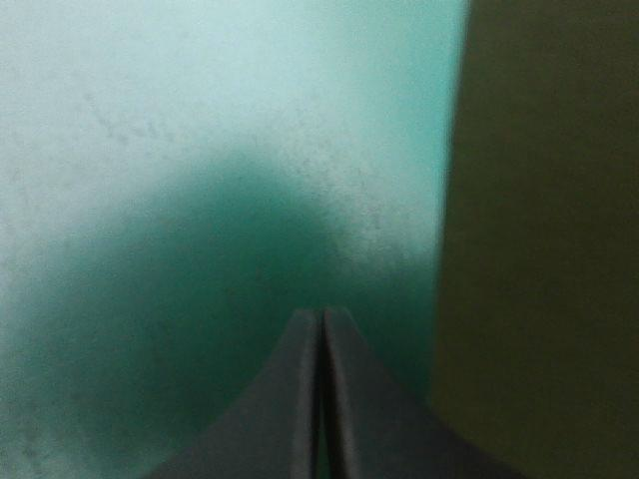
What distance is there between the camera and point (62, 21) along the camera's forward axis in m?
0.273

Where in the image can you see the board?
(544, 248)

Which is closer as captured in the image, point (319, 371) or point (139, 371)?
point (319, 371)

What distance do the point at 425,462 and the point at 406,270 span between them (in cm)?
36.1

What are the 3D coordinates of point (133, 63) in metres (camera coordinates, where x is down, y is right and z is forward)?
(-0.090, -0.108, 0.295)

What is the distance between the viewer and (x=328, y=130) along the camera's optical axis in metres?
0.394

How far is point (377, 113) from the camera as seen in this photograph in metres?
0.443

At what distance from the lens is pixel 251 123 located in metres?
0.343

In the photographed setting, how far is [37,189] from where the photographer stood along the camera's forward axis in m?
0.245

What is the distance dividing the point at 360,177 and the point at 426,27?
0.764 ft

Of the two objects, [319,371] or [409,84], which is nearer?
[319,371]

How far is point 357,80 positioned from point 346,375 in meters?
0.381

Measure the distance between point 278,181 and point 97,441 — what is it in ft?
0.617

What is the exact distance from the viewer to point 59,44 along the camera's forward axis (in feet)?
0.883

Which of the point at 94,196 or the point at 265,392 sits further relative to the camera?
the point at 94,196

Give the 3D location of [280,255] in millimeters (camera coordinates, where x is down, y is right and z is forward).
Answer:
(28, -24, 331)

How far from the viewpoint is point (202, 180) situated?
0.307 meters

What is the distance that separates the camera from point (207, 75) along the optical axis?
328 millimetres
